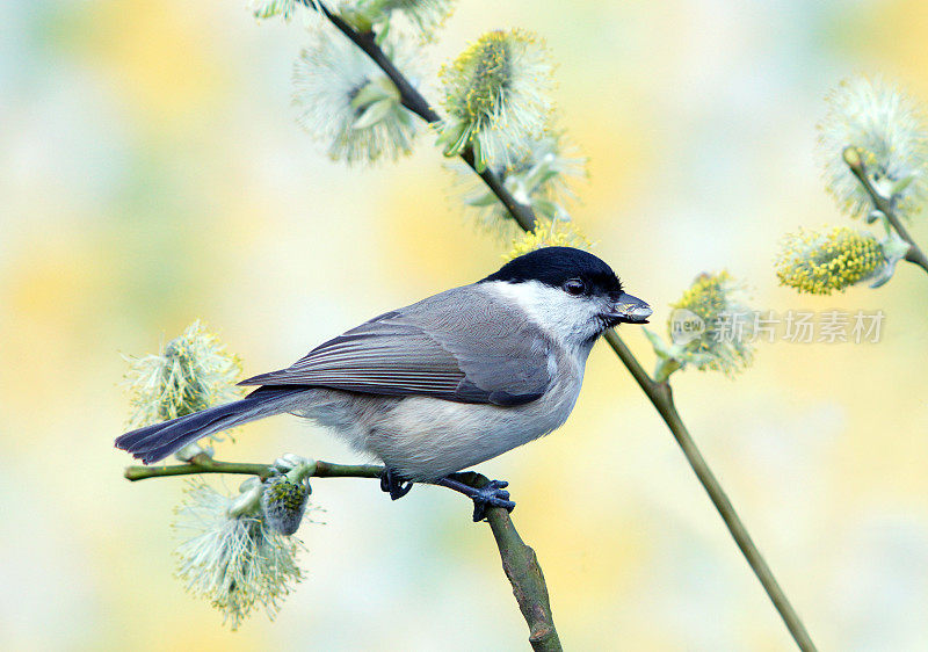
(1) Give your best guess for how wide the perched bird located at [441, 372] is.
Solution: 48 mm
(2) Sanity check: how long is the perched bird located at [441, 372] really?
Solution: 117 mm
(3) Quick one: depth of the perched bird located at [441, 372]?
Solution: 298 mm
